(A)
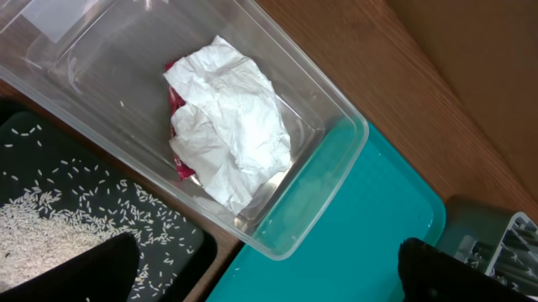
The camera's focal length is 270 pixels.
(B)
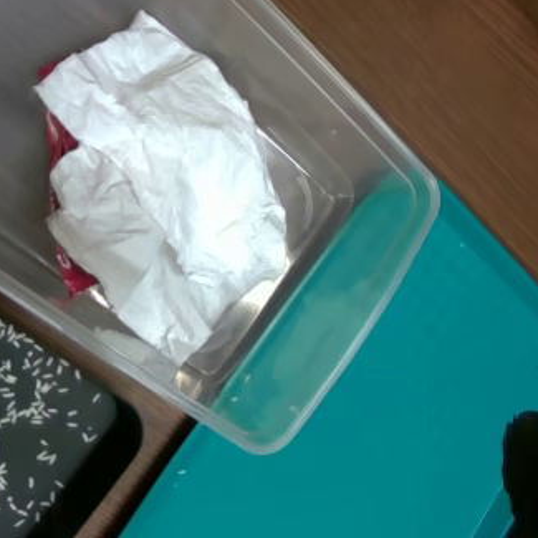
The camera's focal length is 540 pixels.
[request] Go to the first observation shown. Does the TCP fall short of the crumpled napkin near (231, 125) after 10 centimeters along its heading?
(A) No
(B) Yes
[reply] B
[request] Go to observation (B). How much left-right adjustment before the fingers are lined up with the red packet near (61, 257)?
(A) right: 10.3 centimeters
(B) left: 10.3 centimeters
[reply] B
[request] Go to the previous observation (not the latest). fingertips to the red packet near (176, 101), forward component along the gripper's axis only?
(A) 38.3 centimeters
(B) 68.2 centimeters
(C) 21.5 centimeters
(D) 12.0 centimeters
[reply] C
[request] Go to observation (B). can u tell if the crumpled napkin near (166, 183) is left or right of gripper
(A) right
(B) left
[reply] B
